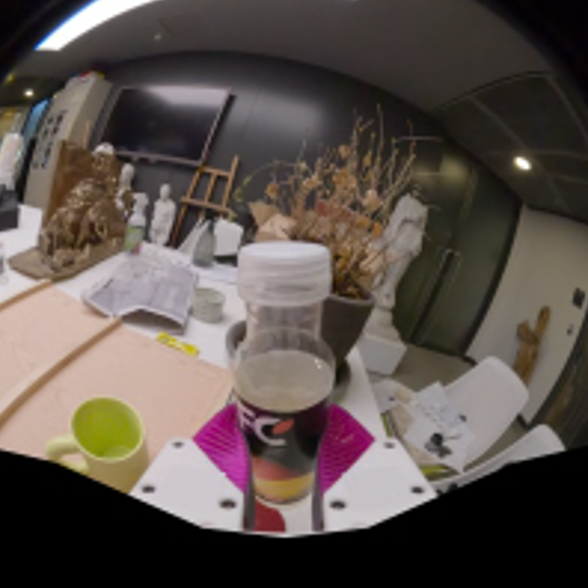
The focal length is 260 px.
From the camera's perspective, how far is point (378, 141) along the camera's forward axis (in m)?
2.238

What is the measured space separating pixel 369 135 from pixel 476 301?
2620 mm

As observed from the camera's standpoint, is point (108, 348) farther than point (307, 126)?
No

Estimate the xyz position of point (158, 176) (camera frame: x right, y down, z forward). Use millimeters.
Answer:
(-1398, -1240, 2241)

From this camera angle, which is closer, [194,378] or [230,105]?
[194,378]

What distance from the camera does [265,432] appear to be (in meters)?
0.099

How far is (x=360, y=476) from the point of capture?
71 millimetres

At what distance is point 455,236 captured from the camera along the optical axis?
2686 millimetres

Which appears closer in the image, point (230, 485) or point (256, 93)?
point (230, 485)

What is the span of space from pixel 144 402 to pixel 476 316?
13.158 ft

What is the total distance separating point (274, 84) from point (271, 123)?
0.501 m

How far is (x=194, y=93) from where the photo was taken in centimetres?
189.5

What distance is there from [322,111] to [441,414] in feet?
8.774

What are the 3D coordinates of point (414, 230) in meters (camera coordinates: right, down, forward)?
(1.025, -0.548, 1.999)

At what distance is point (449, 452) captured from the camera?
0.699 metres

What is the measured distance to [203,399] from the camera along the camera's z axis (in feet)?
1.201

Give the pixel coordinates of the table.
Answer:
(43, 357)

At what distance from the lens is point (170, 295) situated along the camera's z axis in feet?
1.993
